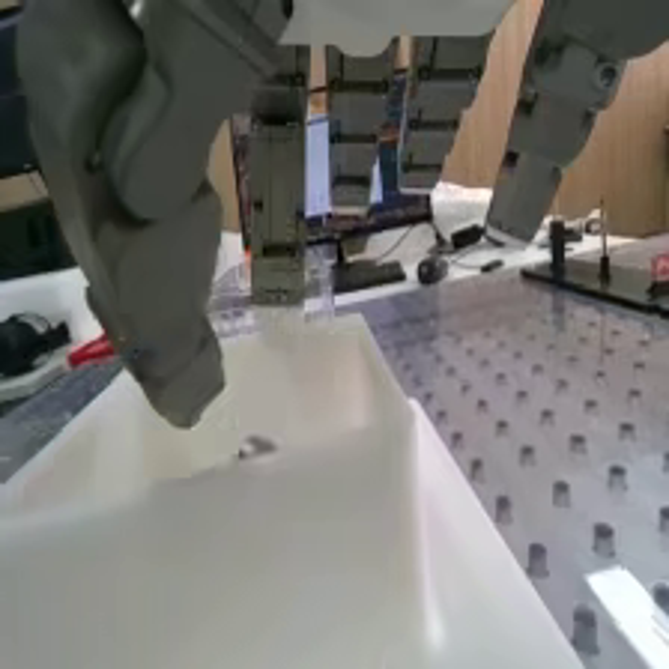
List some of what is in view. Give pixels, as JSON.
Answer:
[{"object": "white container", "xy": [306, 545]}, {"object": "bearing", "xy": [258, 446]}]

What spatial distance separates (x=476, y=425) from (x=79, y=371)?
45.0 centimetres

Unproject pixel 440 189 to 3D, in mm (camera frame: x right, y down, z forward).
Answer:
(290, -309, 1168)

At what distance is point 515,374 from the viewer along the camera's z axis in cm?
25.7

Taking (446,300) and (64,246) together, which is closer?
(446,300)

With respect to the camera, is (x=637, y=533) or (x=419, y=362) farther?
(x=419, y=362)

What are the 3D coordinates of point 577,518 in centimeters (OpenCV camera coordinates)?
(8.5, 5.0, 14.5)

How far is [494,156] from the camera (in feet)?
8.50

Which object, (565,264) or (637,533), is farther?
(565,264)

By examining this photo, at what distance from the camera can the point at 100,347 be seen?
809 millimetres

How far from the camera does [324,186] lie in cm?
112.0

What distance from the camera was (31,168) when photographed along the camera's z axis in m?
1.14

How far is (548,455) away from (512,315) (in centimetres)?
20.4

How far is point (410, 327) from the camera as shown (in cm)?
38.6

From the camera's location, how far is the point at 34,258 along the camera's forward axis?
1.02 meters

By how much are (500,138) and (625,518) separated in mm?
2782

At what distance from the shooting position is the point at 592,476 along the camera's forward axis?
162mm

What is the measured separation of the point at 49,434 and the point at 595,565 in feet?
1.16
